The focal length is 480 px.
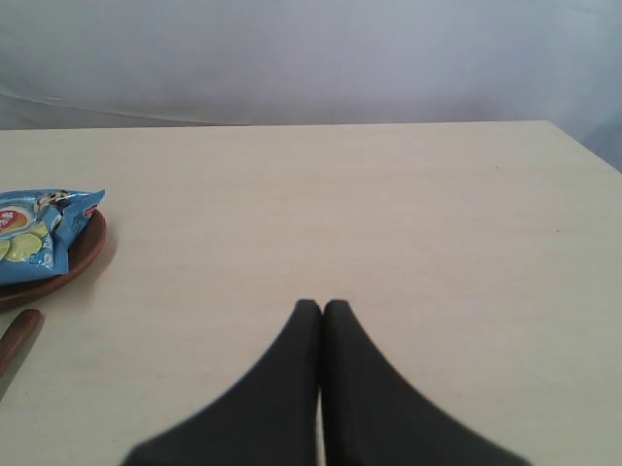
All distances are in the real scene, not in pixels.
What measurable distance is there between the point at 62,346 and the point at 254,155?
1.061ft

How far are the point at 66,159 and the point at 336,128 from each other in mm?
348

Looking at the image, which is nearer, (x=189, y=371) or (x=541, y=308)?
(x=189, y=371)

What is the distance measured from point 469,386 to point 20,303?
13.16 inches

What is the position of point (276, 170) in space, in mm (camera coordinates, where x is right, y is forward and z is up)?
(-40, 568, 51)

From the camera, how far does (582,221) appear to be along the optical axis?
494mm

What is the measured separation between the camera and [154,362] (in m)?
0.328

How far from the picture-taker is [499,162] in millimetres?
602

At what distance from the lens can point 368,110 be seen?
3.122 feet

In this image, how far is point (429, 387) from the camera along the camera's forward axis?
1.043 ft

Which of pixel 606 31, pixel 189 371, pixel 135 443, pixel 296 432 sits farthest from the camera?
pixel 606 31

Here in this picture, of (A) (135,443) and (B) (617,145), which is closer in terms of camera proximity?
(A) (135,443)

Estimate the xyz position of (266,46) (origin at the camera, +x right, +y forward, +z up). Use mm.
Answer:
(-79, 870, 303)

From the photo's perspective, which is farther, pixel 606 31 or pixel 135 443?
pixel 606 31

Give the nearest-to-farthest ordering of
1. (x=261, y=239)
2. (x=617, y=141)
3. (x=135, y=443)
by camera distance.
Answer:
(x=135, y=443) < (x=261, y=239) < (x=617, y=141)

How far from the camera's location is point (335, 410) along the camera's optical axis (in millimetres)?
83

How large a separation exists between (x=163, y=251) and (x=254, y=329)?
0.129 metres

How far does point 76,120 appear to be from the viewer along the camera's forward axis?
0.947 meters

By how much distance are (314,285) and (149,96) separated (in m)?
0.674

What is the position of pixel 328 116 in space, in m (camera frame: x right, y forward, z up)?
(0.036, 0.959, 0.193)

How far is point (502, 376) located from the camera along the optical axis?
0.328 meters

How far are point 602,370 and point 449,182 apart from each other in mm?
269

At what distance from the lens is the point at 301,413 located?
6.7cm
